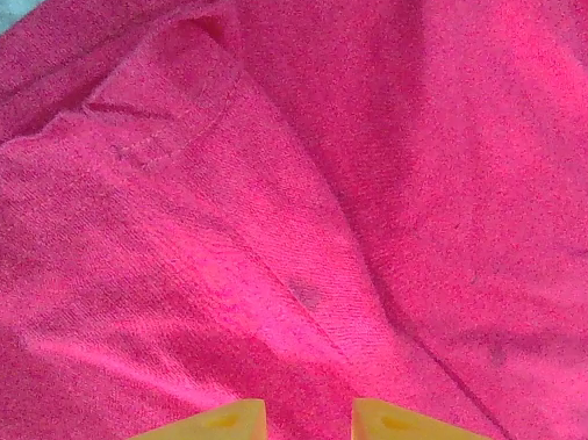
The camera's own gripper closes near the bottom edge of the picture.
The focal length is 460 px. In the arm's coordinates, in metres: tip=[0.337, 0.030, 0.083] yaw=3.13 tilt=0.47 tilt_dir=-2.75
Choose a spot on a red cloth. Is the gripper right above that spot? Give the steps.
Red cloth: at (308, 206)
Where the gripper would land: (224, 310)
Gap right in the picture ~ 0.027 m
Gap up in the picture ~ 0.034 m
Picture right, in the arm's axes = (cos(yaw), sin(yaw)) = (cos(3.13), sin(3.13)) = (-1.000, 0.012)
Picture up, in the arm's axes = (-sin(yaw), cos(yaw)) = (-0.012, -1.000)
Move = gap right * picture right + gap up * picture up = 0.027 * (-1.000, 0.012) + 0.034 * (-0.012, -1.000) = (-0.027, -0.034) m
New position = tip + move = (0.337, 0.030) + (-0.027, -0.034) = (0.310, -0.004) m
Length of the move = sqrt((-0.027)**2 + (-0.034)**2) = 0.043 m
Lined up (within 0.02 m)? 0.043 >= 0.02, so no
